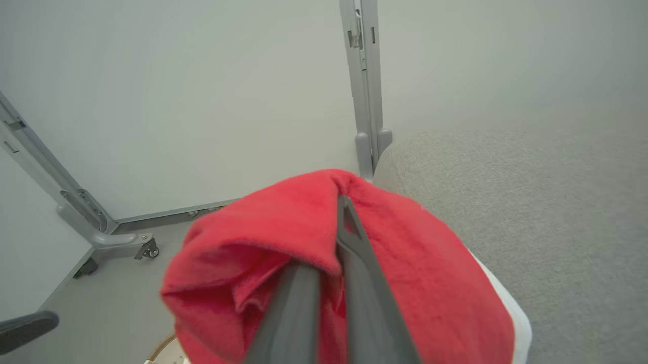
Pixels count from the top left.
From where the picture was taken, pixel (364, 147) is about 751 millimeters away.
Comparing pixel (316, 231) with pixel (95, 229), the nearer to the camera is pixel (316, 231).
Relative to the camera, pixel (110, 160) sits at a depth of 769 millimeters.
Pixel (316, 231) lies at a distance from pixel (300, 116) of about 659 millimeters.
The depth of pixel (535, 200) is 256 millimeters.
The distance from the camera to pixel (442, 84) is 659 millimeters.
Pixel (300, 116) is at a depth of 705 millimeters.
